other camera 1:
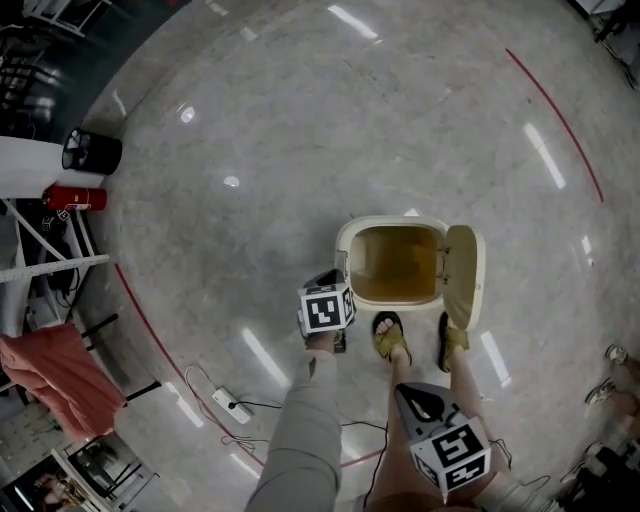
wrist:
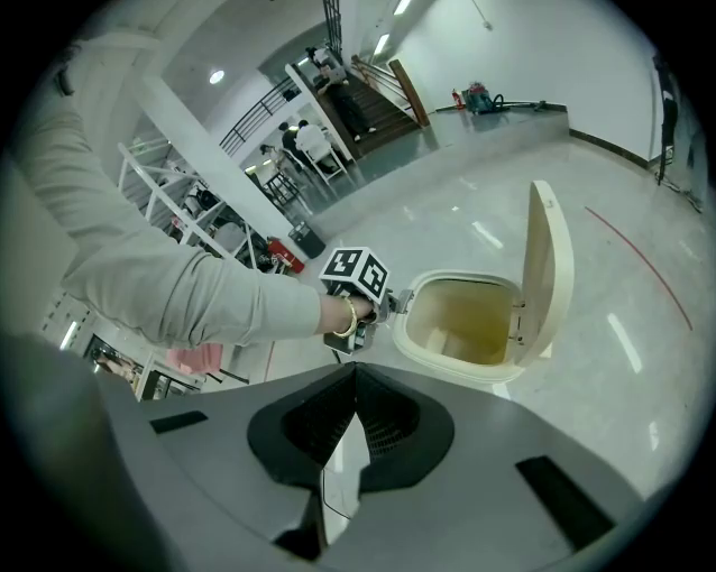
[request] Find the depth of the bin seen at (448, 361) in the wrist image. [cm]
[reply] Approximately 25.3 cm.
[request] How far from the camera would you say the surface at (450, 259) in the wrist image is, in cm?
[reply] Looks like 83.2 cm.
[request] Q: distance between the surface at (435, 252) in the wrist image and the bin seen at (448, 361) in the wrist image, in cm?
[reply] Best guess: 79.0 cm.
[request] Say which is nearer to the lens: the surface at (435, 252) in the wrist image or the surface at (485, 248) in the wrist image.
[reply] It's the surface at (485, 248) in the wrist image.
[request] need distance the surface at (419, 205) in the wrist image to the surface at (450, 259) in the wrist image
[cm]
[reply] Straight line: 67.9 cm.
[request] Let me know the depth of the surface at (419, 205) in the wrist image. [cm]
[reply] 127.2 cm or so.
